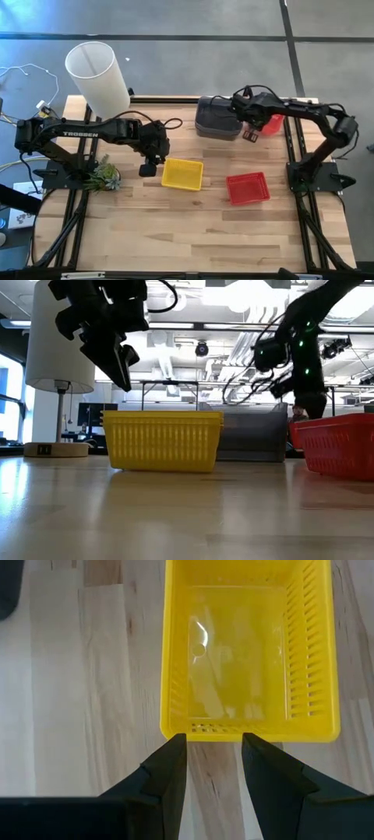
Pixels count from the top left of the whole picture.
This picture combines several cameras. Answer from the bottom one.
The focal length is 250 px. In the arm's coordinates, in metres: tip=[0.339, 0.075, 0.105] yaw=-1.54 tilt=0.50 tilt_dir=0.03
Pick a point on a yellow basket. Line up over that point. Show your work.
Yellow basket: at (246, 652)
Where the gripper would land: (210, 744)
Gap right in the picture ≈ 0.039 m
Gap up in the picture ≈ 0.083 m
Picture right, in the arm's axes = (cos(yaw), sin(yaw)) = (cos(-1.54), sin(-1.54)) = (0.031, -1.000)
Picture up, in the arm's axes = (-sin(yaw), cos(yaw)) = (1.000, 0.031)
Move = gap right · picture right + gap up · picture up = 0.039 · (0.031, -1.000) + 0.083 · (1.000, 0.031) = (0.084, -0.036) m
Goal = tip + move = (0.339, 0.075) + (0.084, -0.036) = (0.423, 0.039) m
Length of the move = √(0.084² + (-0.036)²) = 0.091 m
Lined up already (within 0.02 m)? 0.091 ≥ 0.02, so no
